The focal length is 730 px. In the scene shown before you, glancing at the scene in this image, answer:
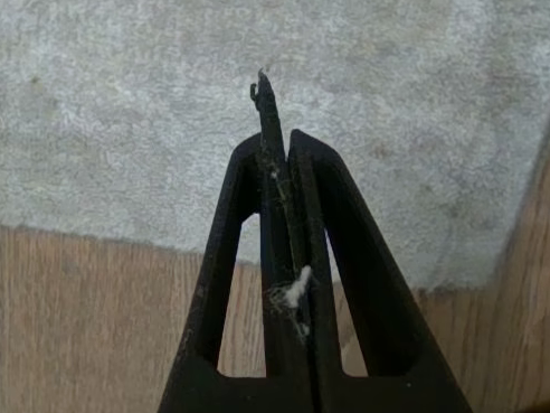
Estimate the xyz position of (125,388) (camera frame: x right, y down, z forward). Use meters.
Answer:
(-0.118, 0.144, 0.574)

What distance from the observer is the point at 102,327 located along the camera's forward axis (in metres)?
0.549

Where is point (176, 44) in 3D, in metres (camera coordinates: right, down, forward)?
(-0.062, -0.102, 0.454)

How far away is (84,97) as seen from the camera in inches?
18.32

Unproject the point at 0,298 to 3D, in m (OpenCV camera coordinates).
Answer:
(-0.206, 0.069, 0.537)

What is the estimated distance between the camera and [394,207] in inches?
19.41

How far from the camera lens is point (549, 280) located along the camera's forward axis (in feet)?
1.783

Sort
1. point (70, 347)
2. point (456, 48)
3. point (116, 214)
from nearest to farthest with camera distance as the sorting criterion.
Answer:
point (456, 48), point (116, 214), point (70, 347)

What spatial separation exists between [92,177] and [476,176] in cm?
25.6

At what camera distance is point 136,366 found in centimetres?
56.6

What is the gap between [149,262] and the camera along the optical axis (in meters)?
0.527

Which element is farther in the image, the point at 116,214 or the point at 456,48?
the point at 116,214

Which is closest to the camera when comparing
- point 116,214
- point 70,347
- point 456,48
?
point 456,48

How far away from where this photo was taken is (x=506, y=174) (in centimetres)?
49.0

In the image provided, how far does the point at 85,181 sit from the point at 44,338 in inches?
5.63

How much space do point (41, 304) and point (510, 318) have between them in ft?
1.147

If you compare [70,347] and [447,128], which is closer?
[447,128]

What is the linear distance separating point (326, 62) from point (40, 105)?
0.613ft

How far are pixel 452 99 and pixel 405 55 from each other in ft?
0.137

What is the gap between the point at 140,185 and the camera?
0.492 meters

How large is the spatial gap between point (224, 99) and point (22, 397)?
300 millimetres

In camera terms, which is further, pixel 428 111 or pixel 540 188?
pixel 540 188

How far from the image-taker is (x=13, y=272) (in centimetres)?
52.8
